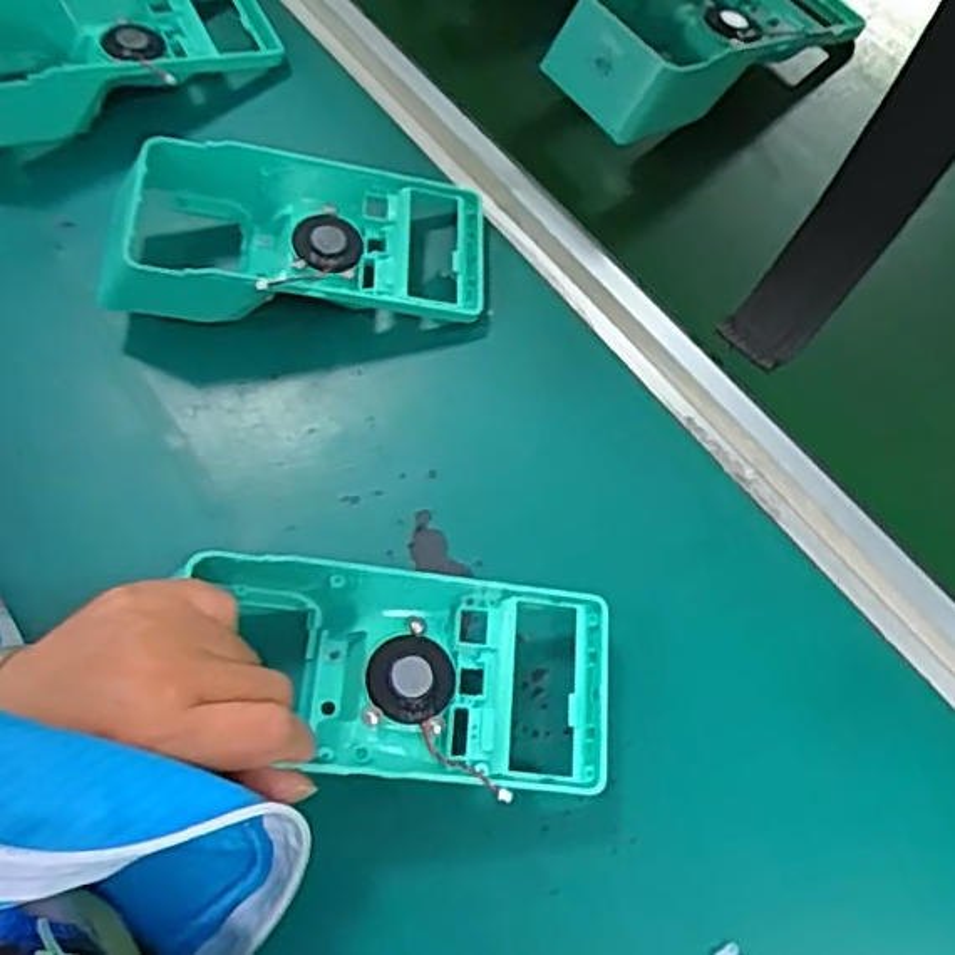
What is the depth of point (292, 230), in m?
0.443
